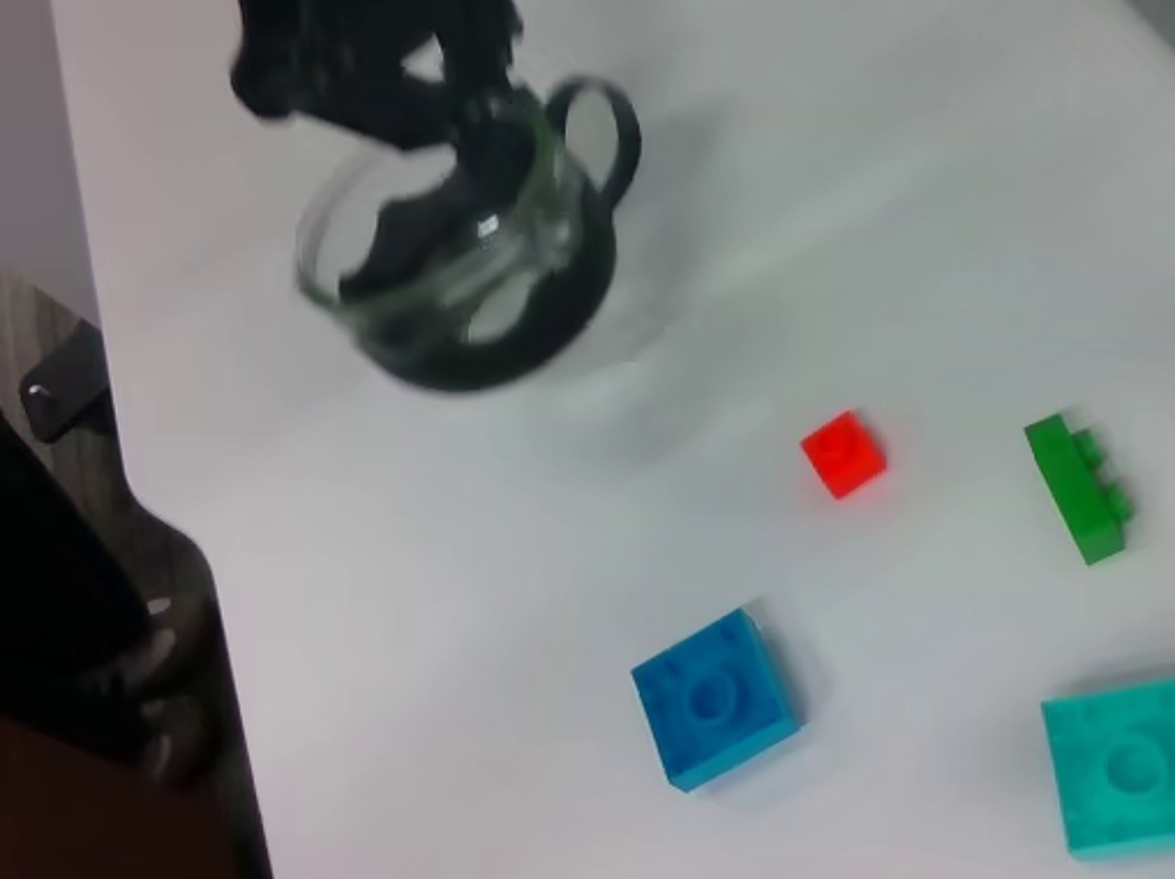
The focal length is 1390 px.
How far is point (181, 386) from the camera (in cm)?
48.1
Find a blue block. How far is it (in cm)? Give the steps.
Location: (716, 702)
Edges: (654, 731), (774, 668)
Size in pixels = √((774 - 654)² + (731 - 668)²) = 136 px
Real size ≈ 3.2 cm
Distance = focal length · real size / size in pixels = 1390 · 3.2 / 136 = 32.7 cm
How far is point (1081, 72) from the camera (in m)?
0.393
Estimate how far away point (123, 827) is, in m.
1.153
